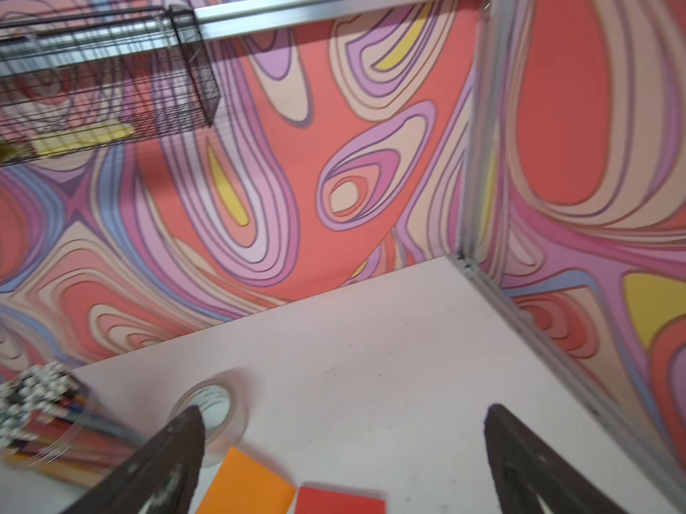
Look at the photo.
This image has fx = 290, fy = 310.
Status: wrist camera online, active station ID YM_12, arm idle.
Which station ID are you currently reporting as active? The active station ID is YM_12.
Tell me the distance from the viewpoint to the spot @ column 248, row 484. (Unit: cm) 37.0 cm.
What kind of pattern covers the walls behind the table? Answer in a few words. Colourful psychedelic swirls
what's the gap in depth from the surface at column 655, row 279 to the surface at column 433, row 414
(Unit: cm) 9.6 cm.
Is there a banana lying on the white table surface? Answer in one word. No
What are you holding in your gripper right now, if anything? I can't see anything held between my gripper's fingers.
